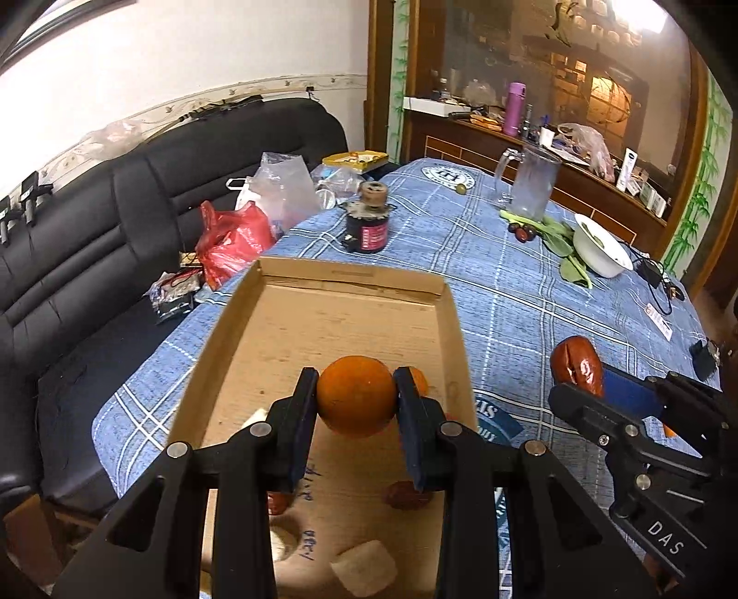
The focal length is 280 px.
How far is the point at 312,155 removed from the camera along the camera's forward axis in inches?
44.12

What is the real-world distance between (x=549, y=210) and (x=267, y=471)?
0.695 metres

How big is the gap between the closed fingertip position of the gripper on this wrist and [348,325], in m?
0.147

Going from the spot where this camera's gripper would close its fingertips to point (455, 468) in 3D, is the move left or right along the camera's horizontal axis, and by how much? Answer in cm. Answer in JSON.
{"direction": "right", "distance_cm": 2.6}

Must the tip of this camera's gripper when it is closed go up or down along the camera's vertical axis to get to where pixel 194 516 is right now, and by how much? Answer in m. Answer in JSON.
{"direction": "down", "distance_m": 0.022}

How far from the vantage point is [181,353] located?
23.3 centimetres

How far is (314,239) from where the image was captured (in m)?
0.370

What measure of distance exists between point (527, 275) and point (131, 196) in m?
1.080

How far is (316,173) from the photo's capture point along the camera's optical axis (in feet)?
3.287

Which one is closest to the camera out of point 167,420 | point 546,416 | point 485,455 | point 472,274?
point 485,455

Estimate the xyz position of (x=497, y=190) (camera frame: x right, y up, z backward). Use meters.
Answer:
(0.266, 0.208, -0.457)

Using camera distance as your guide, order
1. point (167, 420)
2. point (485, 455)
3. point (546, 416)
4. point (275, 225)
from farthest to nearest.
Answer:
point (275, 225)
point (546, 416)
point (167, 420)
point (485, 455)

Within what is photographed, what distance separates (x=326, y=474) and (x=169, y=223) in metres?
0.953

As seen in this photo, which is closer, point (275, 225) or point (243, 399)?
point (243, 399)

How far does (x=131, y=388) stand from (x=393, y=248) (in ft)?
1.191

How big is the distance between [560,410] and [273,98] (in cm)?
146.5

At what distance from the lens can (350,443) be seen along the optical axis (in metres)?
0.193

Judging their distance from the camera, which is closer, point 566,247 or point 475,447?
point 475,447

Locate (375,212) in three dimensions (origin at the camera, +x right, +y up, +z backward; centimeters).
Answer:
(2.6, 11.3, -34.7)

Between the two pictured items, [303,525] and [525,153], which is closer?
[303,525]

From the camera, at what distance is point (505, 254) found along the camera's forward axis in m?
0.388

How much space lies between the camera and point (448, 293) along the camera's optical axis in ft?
0.908

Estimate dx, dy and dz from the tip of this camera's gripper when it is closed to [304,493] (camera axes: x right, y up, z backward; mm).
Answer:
(-35, -97, -31)

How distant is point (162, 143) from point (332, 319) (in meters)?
0.986

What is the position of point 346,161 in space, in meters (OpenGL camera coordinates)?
(-0.037, 0.565, -1.048)

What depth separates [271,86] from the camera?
1.020 metres

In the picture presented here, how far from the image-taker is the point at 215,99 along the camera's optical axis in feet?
2.890
